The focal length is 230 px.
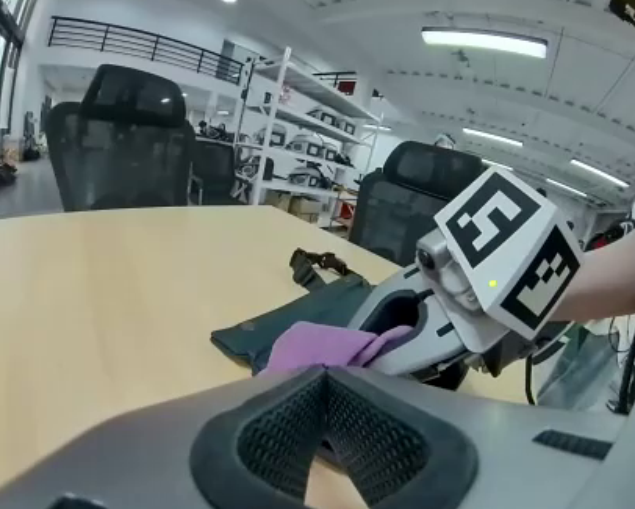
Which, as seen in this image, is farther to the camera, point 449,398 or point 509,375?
point 509,375

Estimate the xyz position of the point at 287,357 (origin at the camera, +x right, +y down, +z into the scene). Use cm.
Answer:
(-2.3, 7.7, 16.8)

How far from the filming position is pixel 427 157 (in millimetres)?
733

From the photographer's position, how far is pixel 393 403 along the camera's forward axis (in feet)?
0.237

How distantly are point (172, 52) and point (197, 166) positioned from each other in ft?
14.673

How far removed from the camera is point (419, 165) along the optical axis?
75.1 centimetres

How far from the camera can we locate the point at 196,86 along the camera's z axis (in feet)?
13.977

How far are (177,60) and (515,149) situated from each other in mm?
7626

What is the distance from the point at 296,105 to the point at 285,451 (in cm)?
289.0

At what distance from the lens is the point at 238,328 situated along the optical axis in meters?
0.292

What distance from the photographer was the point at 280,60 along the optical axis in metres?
1.924

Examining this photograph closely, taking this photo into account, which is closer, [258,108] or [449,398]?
[449,398]

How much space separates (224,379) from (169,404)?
0.186 metres

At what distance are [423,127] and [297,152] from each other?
3.394 metres

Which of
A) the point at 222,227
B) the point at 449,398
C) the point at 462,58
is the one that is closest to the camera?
the point at 449,398

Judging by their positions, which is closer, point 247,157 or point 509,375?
point 509,375

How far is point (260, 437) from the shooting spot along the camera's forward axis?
64 millimetres

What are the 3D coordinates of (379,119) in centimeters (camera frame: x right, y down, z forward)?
(91.8, -202.2, 319.2)

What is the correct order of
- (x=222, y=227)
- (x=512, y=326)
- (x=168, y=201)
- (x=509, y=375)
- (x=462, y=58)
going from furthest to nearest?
(x=462, y=58) > (x=168, y=201) > (x=222, y=227) > (x=509, y=375) > (x=512, y=326)

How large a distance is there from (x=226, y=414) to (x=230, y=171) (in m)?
2.709

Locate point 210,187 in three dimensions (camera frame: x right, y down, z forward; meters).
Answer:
(-1.087, -0.681, 2.237)

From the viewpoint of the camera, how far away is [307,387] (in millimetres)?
91

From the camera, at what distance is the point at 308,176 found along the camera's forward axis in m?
3.115
